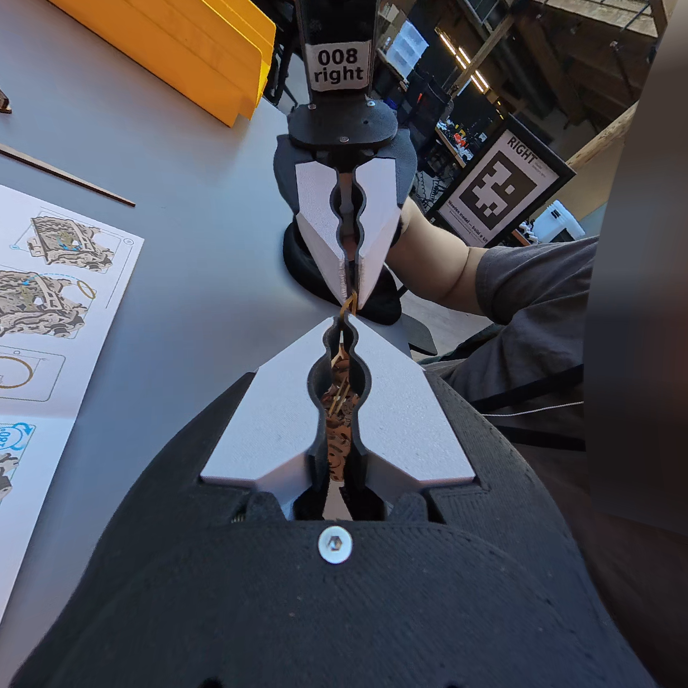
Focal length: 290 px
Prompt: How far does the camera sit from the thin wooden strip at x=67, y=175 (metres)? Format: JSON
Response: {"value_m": 0.219}

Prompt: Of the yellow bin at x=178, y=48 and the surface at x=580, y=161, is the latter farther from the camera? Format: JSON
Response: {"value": true}

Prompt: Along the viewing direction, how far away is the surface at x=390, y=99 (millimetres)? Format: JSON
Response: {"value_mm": 4604}

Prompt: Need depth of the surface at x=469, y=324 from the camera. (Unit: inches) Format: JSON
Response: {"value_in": 109.5}

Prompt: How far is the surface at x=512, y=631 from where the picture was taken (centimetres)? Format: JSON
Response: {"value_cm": 4.1}

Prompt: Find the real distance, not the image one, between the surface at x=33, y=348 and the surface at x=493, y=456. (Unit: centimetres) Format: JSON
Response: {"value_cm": 22.0}

